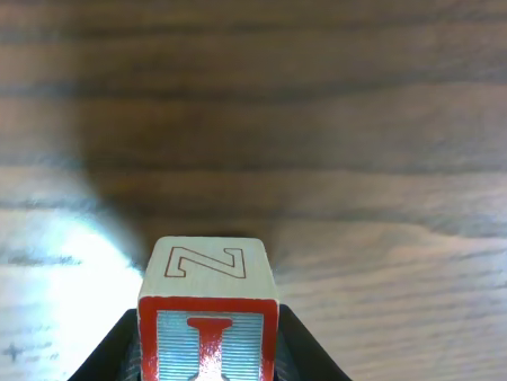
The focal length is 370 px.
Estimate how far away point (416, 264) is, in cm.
11.4
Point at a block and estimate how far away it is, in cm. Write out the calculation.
Pixel: (207, 294)
Edge pixels: (138, 319), (276, 322)
Span in pixels = sqrt((276 - 138)^2 + (322 - 319)^2) = 138 px
Real span: about 2.9 cm
Depth = focal length * real span / span in pixels = 370 * 2.9 / 138 = 7.8 cm
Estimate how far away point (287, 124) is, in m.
0.096
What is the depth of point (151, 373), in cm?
8.0
